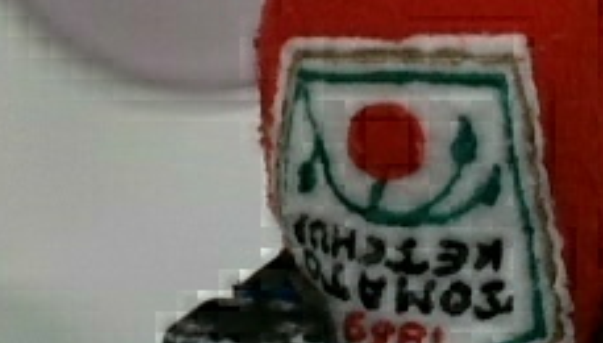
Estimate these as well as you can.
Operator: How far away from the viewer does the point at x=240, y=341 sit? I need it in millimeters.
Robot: 116 millimeters
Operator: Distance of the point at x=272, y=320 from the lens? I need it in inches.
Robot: 4.9 inches
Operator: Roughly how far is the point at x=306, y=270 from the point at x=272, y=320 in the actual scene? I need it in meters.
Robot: 0.016 meters
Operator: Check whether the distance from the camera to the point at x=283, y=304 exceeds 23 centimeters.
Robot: Nope
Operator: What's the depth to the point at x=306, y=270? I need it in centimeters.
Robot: 13.8 centimeters
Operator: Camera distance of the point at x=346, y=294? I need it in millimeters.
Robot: 134 millimeters
